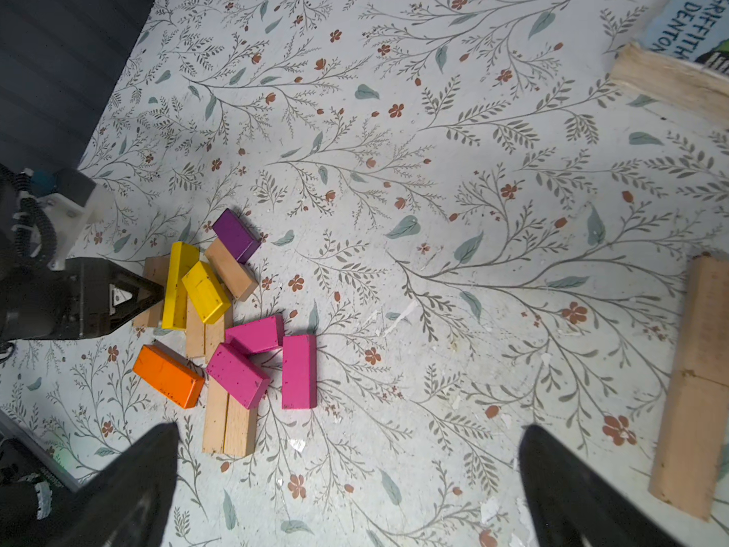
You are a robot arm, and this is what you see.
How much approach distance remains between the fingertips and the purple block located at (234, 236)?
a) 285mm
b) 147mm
a
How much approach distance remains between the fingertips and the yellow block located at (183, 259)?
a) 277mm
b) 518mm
a
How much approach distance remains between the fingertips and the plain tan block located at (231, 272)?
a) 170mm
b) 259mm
b
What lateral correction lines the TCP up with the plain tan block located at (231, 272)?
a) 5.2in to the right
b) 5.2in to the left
b
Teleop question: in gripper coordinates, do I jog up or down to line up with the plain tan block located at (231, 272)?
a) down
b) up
a
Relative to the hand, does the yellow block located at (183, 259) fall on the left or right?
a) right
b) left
b
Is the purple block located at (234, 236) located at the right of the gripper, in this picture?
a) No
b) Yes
a
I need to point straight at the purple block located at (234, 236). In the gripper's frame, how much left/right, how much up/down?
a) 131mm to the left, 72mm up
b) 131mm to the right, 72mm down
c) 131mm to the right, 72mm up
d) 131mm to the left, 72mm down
d
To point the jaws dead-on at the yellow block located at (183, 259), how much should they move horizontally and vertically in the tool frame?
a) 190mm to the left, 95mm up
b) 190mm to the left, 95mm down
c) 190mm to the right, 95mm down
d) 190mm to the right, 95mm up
b
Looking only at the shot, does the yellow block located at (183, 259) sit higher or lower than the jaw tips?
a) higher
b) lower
a
